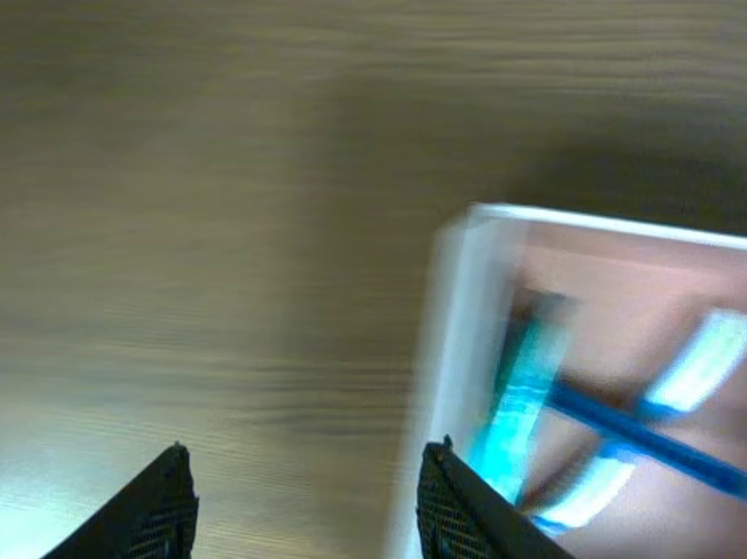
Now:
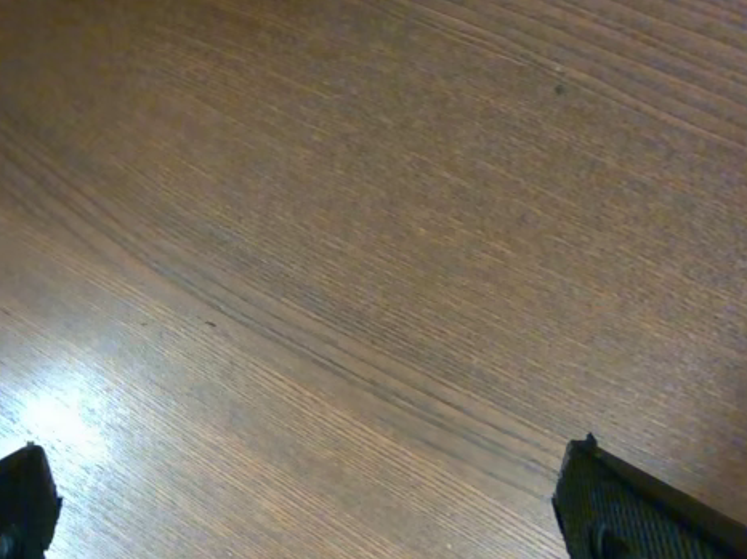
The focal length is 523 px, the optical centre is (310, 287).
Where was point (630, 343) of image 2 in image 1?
[224, 247]
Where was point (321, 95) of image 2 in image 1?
out of view
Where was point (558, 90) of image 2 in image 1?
[100, 69]
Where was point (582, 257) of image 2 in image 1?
[164, 192]
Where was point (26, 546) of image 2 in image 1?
on the gripper
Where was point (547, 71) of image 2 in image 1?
[87, 58]
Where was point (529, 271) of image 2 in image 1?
[131, 220]
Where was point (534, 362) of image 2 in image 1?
[163, 293]
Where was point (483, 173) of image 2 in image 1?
[70, 155]
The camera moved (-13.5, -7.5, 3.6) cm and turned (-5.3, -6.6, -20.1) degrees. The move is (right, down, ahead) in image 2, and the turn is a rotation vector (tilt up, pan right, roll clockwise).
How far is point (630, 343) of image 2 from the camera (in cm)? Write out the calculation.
Match in image 1: (224, 247)
Lens distortion: small
Corrected for the turn = (224, 247) rotated by (5.3, 6.6, 20.1) degrees = (310, 183)
Shift in x = 310 - 630 = -320 px
Pixels from centre = 310 - 310 = 0 px
Depth = (focal length · move right - pixels from centre · move ahead) / shift = (523 · (-13.5) - 0 · 3.6) / (-320) = (-7060.5 - 0) / (-320) = -7060.5 / (-320) = 22.1 cm
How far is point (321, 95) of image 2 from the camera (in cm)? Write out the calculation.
Match in image 1: out of view, so can't triangulate
Depth by eye ≈ 25.0 cm
